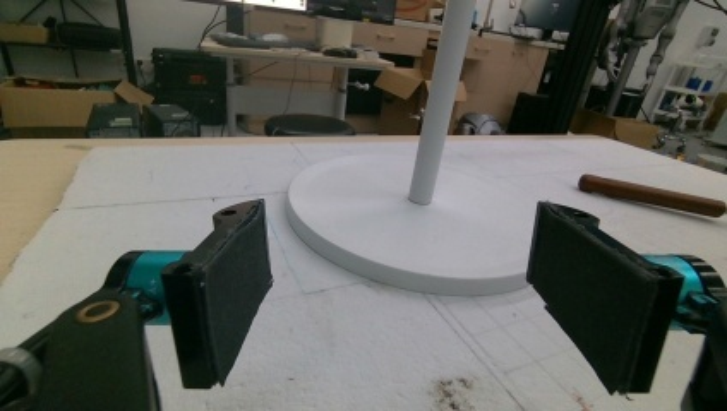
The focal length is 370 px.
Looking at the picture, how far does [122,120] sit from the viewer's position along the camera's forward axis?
54.70 inches

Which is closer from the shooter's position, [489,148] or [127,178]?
[127,178]

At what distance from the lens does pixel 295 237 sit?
0.252 m

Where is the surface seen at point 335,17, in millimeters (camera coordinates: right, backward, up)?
(-129, -1682, 852)

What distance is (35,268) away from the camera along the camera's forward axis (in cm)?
19.6

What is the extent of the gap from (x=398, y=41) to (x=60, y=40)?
2186 mm

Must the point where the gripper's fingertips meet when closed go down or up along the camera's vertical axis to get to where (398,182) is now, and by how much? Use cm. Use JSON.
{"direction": "up", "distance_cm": 2.8}

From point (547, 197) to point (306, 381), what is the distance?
31.1 cm

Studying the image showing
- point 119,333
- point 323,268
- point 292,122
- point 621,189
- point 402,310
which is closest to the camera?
point 119,333

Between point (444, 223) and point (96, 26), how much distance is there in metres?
3.001

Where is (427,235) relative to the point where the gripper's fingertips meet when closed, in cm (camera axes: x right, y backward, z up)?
(3.4, -14.0, -1.3)

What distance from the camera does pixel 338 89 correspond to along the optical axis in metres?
2.048

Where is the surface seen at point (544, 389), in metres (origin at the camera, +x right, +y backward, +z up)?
(0.079, -0.162, -0.081)

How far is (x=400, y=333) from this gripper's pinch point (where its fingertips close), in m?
0.089

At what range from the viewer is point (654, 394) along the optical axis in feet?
0.548

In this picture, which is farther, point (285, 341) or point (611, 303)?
point (285, 341)

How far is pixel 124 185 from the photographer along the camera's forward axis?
0.292 metres

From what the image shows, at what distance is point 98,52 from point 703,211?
3276 mm

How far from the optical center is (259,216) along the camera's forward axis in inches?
3.83

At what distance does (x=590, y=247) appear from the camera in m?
0.080

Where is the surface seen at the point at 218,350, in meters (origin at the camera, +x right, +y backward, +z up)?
(-0.027, -0.070, -0.027)

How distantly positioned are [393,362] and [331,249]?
83mm

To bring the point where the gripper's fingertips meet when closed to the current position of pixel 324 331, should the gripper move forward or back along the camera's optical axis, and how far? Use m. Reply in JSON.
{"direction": "forward", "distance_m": 0.065}

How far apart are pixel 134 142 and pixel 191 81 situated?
238.1 cm

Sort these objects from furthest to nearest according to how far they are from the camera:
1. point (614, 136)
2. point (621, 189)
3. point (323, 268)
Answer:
point (614, 136) > point (621, 189) > point (323, 268)

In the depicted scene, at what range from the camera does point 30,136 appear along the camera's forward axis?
73.59 inches

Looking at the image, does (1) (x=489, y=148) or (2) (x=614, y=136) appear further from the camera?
(2) (x=614, y=136)
